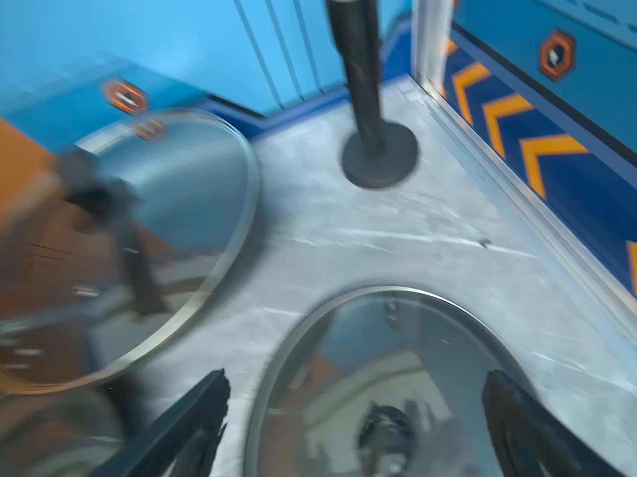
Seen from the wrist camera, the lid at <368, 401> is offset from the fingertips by 10 mm right.
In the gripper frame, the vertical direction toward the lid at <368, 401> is down.
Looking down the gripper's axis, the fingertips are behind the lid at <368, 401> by 94 mm.
